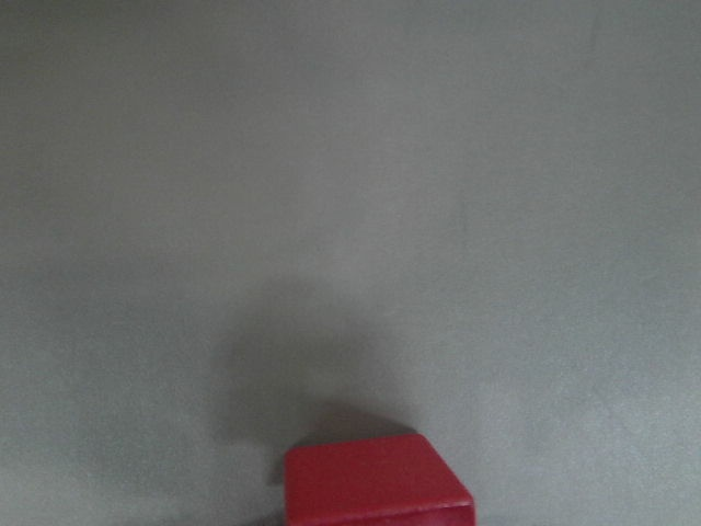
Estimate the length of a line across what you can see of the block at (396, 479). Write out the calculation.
Physical size ≈ 5.0 cm
Opposite edges: (284, 479), (459, 479)
Size in pixels = 459 - 284 = 175 px
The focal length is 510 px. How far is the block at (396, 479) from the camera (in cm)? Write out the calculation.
Distance from the camera = focal length · physical size / size in pixels = 510 · 5.0 / 175 = 14.6 cm
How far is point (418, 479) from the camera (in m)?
0.145
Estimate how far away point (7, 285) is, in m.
0.162
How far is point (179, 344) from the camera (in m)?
0.170
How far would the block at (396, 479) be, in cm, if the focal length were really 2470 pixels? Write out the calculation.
Distance from the camera = focal length · physical size / size in pixels = 2470 · 5.0 / 175 = 70.6 cm
